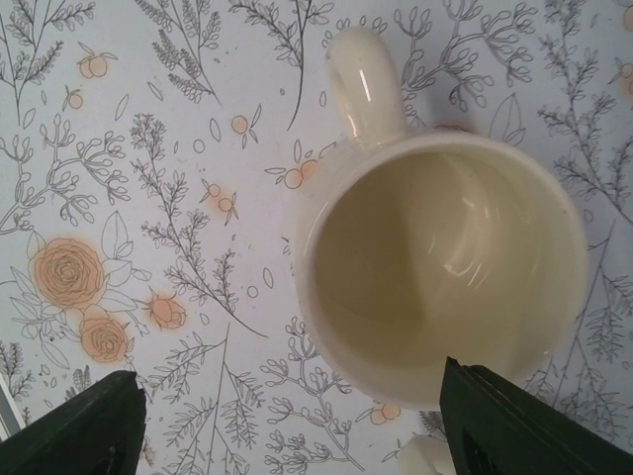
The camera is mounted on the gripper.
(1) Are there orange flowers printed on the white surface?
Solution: Yes, there are.
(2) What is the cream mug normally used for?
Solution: It is normally used for drinking hot drinks such as coffee or tea.
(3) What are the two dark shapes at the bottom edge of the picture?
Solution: They are the fingers of the gripper.
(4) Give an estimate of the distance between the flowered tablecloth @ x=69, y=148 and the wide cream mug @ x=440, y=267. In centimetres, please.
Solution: Approximately 19.7 cm
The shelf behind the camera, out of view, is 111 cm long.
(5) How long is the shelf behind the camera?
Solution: 111 cm
